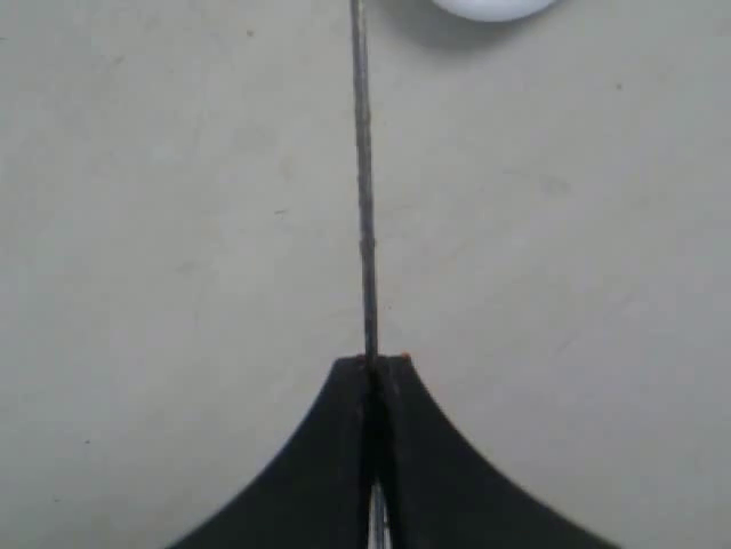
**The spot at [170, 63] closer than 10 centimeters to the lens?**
no

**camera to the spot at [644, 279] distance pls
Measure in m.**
around 0.198 meters

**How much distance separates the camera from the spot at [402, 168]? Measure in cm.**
around 20.5 centimeters

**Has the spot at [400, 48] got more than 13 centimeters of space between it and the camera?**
yes

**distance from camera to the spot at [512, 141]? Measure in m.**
around 0.195 meters

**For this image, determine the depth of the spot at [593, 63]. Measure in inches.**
around 7.2 inches

